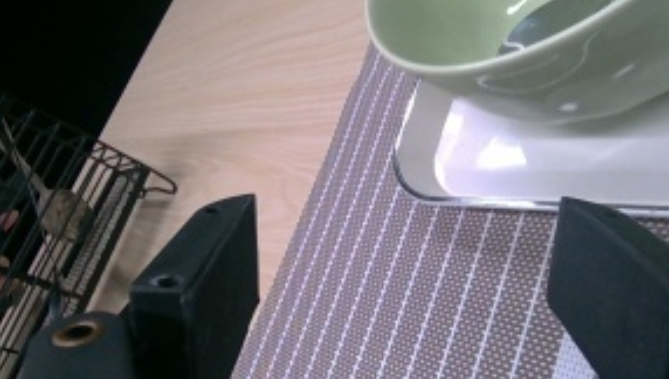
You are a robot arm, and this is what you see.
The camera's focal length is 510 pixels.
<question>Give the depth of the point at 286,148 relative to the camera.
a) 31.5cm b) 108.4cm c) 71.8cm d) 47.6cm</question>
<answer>a</answer>
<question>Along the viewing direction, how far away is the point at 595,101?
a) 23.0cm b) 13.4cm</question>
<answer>b</answer>
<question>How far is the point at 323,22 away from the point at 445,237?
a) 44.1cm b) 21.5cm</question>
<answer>b</answer>
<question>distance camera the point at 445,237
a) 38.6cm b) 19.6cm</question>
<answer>b</answer>
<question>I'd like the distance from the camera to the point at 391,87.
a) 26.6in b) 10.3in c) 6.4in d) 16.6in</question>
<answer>b</answer>
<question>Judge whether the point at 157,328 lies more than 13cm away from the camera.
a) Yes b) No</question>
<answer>b</answer>
